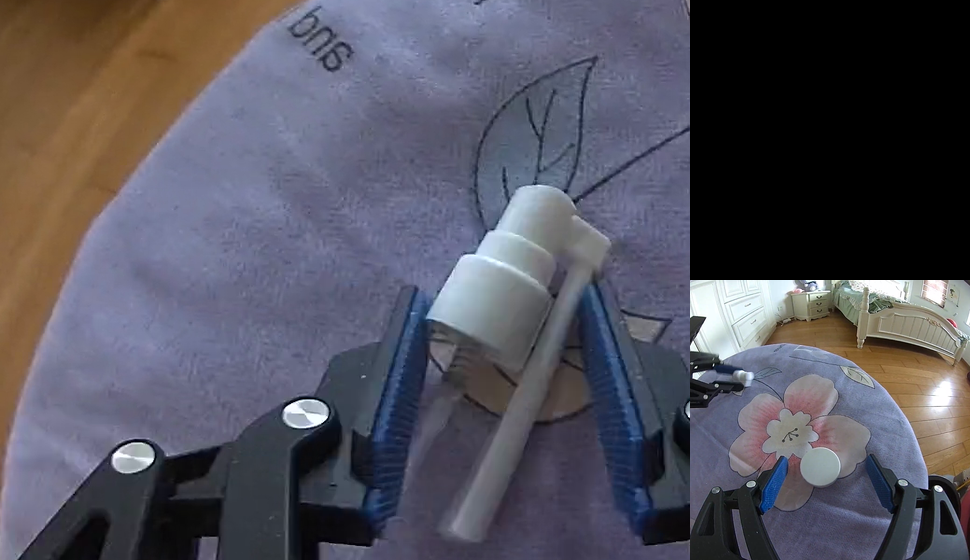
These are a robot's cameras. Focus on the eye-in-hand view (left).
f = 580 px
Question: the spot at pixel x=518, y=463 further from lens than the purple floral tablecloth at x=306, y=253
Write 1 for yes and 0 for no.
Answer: 0

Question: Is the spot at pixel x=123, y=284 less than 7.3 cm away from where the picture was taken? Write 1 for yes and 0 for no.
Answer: 0

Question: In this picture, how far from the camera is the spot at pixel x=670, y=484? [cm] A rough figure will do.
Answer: 7 cm

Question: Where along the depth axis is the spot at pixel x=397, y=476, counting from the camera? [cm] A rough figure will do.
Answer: 9 cm

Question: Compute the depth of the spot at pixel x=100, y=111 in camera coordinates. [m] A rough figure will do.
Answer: 1.12 m

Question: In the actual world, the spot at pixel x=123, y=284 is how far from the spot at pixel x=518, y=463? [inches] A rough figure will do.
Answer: 4 in

